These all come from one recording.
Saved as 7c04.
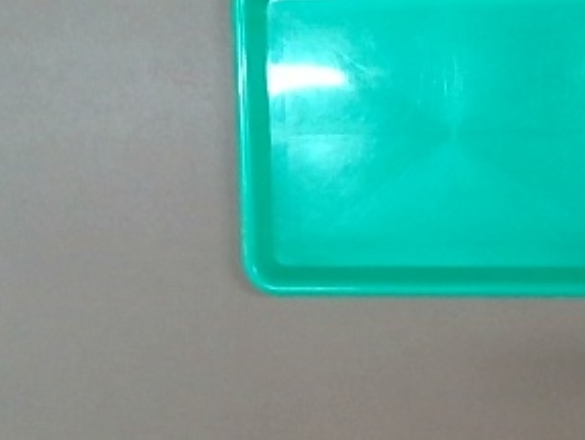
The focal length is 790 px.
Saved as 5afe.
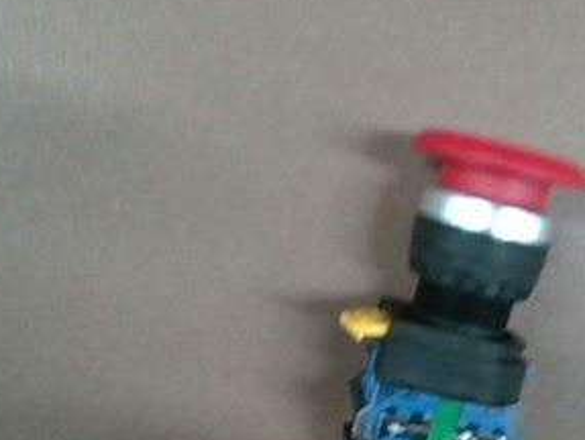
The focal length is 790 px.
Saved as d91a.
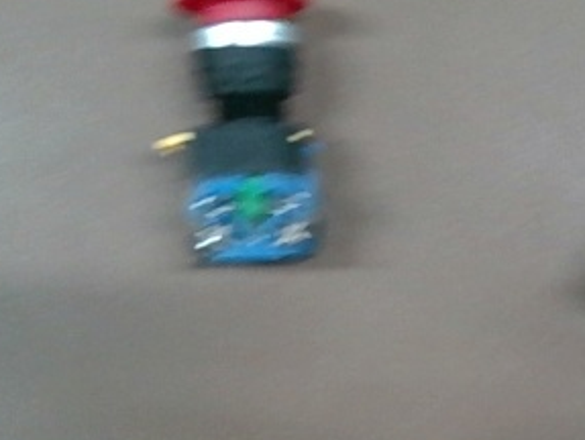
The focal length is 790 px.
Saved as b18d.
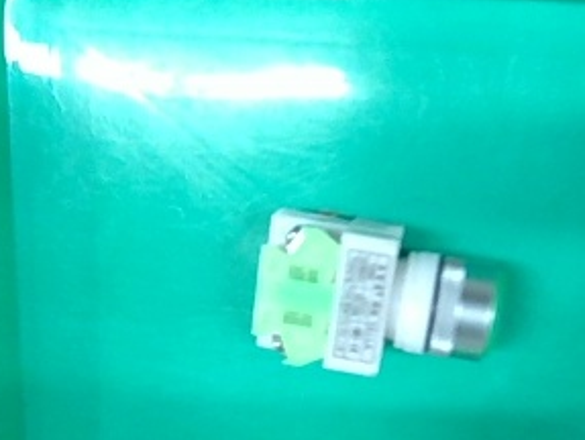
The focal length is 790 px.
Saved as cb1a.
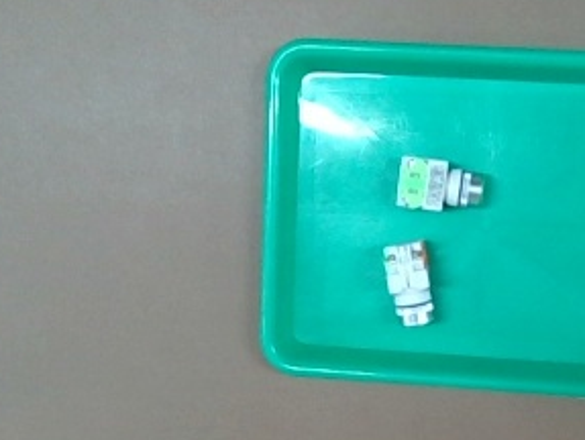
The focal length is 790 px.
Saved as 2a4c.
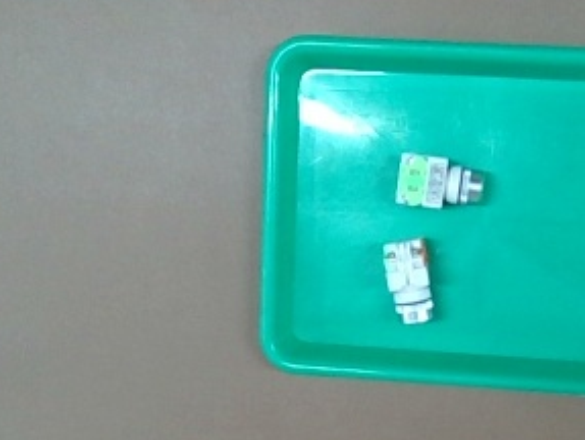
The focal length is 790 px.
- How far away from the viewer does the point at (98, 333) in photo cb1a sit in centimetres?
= 67.0
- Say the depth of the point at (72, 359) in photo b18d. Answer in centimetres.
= 25.0
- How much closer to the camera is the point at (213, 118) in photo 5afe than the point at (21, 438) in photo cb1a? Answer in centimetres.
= 50.7
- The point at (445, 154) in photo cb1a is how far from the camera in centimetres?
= 60.1
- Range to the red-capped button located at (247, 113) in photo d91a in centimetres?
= 22.5
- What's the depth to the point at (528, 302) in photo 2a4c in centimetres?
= 59.3
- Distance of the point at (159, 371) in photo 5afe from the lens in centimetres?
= 18.6
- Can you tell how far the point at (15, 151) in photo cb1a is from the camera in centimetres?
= 67.3
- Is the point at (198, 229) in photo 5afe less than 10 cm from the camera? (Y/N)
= N.
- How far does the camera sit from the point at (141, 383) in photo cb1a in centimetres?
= 66.6
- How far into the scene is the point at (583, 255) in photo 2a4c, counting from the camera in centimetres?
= 58.2
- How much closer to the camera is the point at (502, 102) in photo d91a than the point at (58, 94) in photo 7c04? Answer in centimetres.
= 43.6
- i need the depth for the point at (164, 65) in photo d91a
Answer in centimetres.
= 25.3
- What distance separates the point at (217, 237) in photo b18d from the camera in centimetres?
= 23.6
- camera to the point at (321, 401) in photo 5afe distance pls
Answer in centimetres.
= 18.5
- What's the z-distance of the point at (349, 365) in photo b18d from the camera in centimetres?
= 20.2
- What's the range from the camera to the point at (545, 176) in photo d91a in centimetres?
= 23.9
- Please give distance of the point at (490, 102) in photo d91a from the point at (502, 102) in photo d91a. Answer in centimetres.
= 0.4
